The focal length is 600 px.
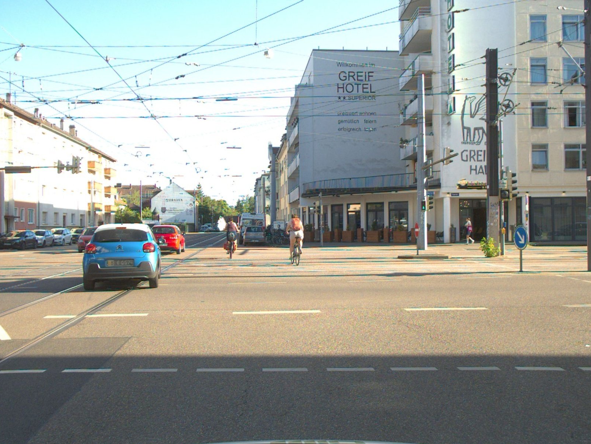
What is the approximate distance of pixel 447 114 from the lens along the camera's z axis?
135 ft

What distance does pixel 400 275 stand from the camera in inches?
646

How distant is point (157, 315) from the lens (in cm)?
977

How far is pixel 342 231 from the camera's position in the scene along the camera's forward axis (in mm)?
46762

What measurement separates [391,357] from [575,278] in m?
10.1

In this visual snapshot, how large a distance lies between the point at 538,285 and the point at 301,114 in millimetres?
40258

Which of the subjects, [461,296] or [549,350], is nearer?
[549,350]

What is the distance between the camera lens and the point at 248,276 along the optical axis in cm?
1654

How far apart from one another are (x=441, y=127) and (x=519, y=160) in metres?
5.70

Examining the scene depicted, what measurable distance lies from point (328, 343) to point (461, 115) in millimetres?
36440

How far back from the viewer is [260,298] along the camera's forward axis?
11905 millimetres

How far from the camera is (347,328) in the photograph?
8.50 m

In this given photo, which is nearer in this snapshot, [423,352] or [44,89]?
[423,352]

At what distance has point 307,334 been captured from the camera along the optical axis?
8.04 meters

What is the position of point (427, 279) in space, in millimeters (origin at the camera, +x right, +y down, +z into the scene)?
(3340, 1394, 15192)

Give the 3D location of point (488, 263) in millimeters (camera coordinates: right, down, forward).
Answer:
(6577, 1354, 20418)

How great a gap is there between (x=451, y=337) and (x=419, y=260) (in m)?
14.8

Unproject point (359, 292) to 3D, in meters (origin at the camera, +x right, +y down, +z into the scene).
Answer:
(1.37, 1.44, 12.81)

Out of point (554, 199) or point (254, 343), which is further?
point (554, 199)

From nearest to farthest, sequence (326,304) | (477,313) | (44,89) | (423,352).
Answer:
1. (423,352)
2. (477,313)
3. (326,304)
4. (44,89)

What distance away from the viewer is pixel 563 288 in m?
13.1

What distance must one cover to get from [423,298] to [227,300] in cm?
382

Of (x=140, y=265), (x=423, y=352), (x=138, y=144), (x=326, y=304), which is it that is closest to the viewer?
(x=423, y=352)
